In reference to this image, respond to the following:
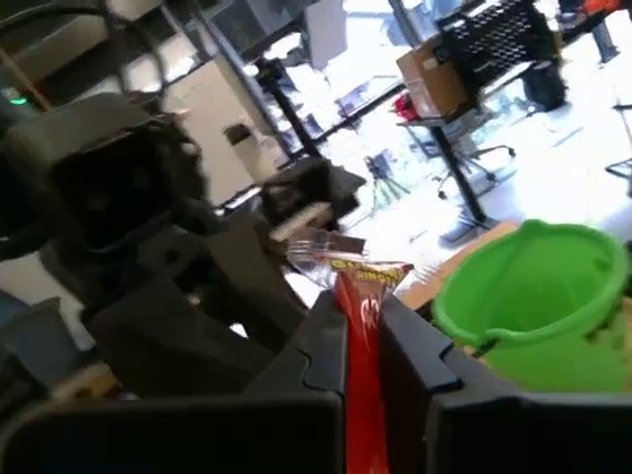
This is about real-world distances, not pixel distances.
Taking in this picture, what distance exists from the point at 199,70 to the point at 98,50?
2.743ft

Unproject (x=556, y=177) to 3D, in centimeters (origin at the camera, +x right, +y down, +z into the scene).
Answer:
(153.1, -38.2, 267.5)

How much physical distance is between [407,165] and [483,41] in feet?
4.945

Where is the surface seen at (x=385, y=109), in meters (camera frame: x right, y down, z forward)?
(0.554, -1.017, 3.400)

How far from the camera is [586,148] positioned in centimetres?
274.8

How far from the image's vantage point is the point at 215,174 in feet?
9.699

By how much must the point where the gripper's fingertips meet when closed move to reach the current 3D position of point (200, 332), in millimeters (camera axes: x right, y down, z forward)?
(-52, 14, 38)

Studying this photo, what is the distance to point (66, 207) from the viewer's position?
0.151m

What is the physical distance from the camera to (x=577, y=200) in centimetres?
231.6

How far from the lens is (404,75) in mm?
2283

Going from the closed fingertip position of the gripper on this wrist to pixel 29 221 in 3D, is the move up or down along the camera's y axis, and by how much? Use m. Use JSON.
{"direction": "up", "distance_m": 0.026}

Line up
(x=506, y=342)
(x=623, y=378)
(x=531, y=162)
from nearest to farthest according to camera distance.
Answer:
(x=506, y=342), (x=623, y=378), (x=531, y=162)

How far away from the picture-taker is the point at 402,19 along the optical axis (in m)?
3.376

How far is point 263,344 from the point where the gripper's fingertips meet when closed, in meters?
0.061

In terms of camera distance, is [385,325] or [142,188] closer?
[385,325]

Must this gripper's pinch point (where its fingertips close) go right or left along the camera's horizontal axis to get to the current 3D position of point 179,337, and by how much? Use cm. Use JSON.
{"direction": "left", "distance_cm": 5.8}

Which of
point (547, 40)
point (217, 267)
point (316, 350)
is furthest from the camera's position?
point (547, 40)

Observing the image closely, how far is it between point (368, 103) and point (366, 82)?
0.636 ft

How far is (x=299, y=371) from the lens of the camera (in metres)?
0.065

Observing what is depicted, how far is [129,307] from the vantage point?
0.148 metres

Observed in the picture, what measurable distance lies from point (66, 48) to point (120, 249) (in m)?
3.480

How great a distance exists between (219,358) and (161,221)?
71 mm

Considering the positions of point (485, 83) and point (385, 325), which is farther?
point (485, 83)

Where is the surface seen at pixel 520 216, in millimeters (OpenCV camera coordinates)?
(1218, -122, 2505)

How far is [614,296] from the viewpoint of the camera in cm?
31.7

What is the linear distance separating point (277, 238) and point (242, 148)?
3.904 ft

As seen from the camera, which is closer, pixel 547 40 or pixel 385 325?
pixel 385 325
